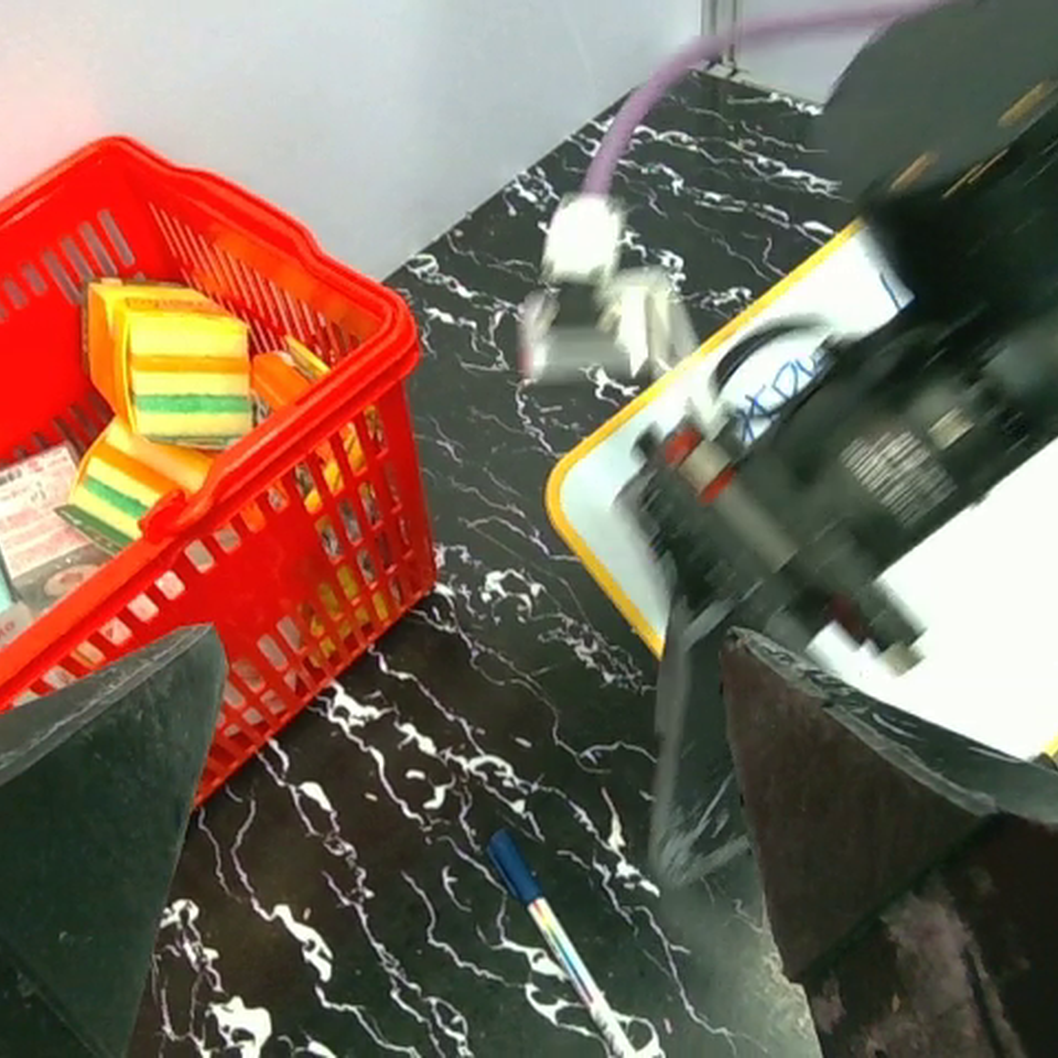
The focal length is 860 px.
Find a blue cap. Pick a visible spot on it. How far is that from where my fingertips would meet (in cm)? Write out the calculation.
Where the fingertips would meet: pixel (463, 648), depth ~ 14.9 cm
Blue cap: pixel (503, 849), depth ~ 48.9 cm
Forward = object depth - fingertip depth = 48.9 - 14.9 = 34.0 cm
Right of the fingertips ~ 1.8 cm
Down from the fingertips ~ 15.9 cm
Total distance = sqrt(forward**2 + right**2 + down**2) = sqrt(34.0**2 + 1.8**2 + 15.9**2) = 37.6 cm
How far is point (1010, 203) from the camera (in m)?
0.18
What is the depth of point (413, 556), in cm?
54.1
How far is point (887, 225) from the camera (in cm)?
20.0
